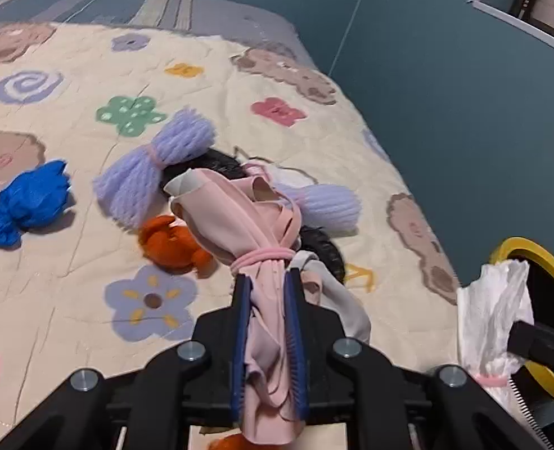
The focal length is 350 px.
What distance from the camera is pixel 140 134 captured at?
394 millimetres

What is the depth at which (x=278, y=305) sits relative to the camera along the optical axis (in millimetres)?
120

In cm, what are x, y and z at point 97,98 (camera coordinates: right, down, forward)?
(-25.4, -17.6, 41.8)

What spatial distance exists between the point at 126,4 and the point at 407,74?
1.045 meters

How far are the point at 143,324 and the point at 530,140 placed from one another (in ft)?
2.666

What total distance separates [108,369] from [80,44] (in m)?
0.591

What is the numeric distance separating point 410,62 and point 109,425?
4.226 ft

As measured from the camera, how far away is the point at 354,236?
37.5cm

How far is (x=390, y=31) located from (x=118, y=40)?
1086 mm

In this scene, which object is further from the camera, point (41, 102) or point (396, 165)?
point (396, 165)

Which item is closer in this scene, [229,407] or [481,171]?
[229,407]

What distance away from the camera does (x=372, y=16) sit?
4.318 feet

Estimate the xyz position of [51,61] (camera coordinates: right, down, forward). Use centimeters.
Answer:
(-38.6, -27.4, 45.0)

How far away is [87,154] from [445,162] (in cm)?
89.8

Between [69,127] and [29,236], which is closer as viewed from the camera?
[29,236]

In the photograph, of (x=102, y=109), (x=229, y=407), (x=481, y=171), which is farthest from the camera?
(x=481, y=171)

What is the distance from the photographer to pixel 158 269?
0.283 meters

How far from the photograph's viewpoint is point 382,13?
1.236 m

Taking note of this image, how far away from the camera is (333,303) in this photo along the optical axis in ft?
0.468

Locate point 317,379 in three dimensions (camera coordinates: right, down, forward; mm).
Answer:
(9, 36, 74)

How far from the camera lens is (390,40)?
1182mm

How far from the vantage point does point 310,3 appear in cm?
143.1

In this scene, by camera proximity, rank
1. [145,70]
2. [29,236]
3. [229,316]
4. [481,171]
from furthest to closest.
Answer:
[481,171], [145,70], [29,236], [229,316]
